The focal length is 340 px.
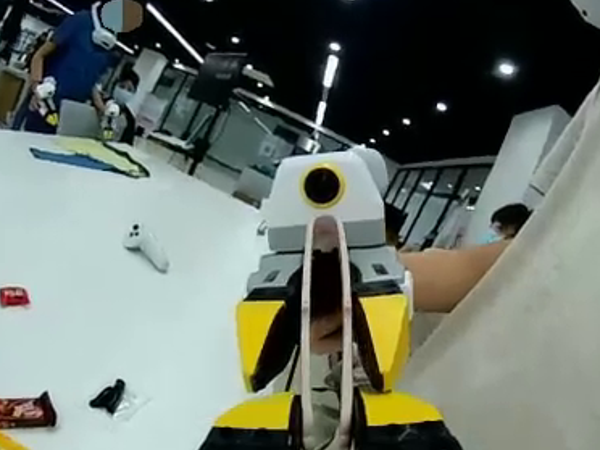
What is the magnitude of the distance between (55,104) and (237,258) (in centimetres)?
120.7

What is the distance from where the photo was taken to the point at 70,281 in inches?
16.90

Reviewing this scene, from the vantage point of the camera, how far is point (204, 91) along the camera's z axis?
203.8 cm

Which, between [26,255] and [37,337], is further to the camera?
[26,255]

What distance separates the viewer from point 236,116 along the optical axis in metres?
5.553

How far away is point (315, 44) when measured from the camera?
403.9 cm

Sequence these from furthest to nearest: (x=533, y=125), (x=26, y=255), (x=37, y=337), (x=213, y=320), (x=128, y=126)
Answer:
(x=533, y=125)
(x=128, y=126)
(x=213, y=320)
(x=26, y=255)
(x=37, y=337)

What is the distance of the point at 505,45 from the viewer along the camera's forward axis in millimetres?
2185

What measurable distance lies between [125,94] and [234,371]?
213.4cm

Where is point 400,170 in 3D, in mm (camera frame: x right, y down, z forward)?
(1882, -1035, 6153)

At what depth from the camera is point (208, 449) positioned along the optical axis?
0.067 m

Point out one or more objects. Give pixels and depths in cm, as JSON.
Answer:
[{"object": "table", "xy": [100, 318], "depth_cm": 39.9}]

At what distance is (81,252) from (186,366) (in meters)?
0.305

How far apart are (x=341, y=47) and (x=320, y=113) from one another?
205.4 centimetres

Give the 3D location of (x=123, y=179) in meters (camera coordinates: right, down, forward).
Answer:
(-0.645, -0.166, 1.120)

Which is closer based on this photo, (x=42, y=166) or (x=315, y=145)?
(x=42, y=166)

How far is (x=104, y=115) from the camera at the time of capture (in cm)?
148.2

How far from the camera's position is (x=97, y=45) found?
4.034 feet
